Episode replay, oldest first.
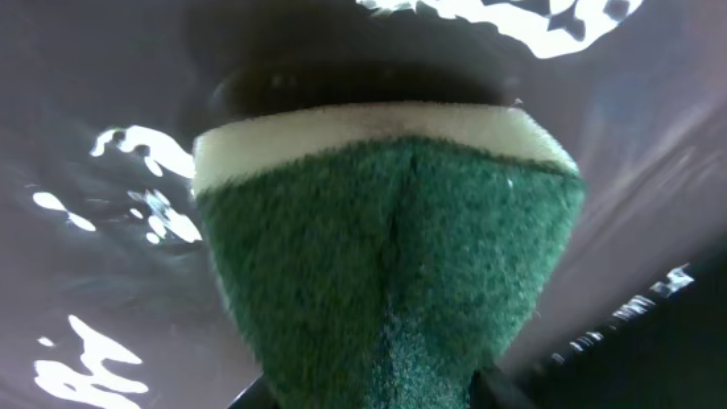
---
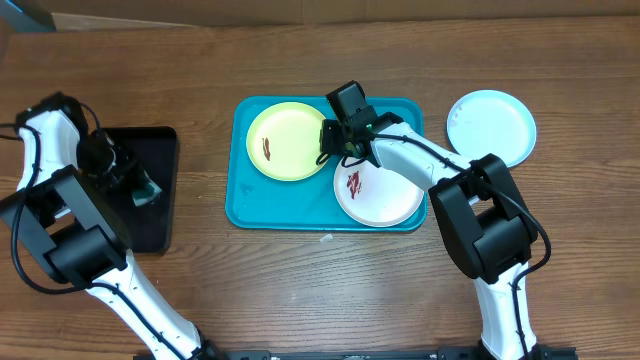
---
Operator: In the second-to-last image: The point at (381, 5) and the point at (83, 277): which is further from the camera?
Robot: the point at (83, 277)
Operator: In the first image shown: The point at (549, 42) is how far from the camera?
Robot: 3.0 in
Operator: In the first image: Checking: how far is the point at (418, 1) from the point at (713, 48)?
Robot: 2.3 in
